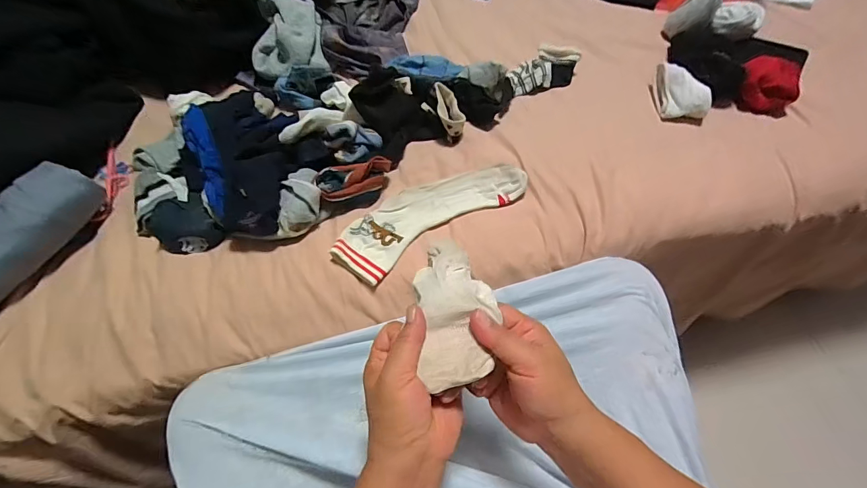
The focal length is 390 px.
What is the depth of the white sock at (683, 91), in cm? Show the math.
Opposite edges: (654, 92), (711, 92)
True size ~ 8.3 cm
Size in the image = 711 - 654 = 57 px
Distance = focal length * true size / size in the image = 390 * 8.3 / 57 = 56.8 cm
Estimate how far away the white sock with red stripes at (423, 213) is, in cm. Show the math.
Opposite edges: (344, 267), (512, 166)
True size ~ 25.9 cm
Size in the image = sqrt((512 - 344)**2 + (267 - 166)**2) = 196 px
Distance = focal length * true size / size in the image = 390 * 25.9 / 196 = 51.5 cm
